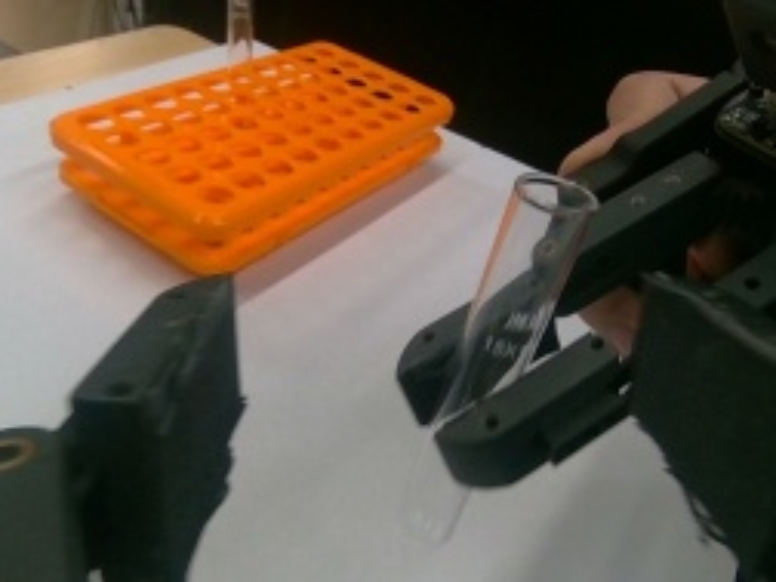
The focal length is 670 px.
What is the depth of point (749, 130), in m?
0.15
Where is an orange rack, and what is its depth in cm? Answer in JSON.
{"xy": [223, 158], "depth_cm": 35.5}
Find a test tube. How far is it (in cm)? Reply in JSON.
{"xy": [552, 204], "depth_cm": 11.5}
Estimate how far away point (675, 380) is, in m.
0.09
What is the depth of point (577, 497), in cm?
29.0
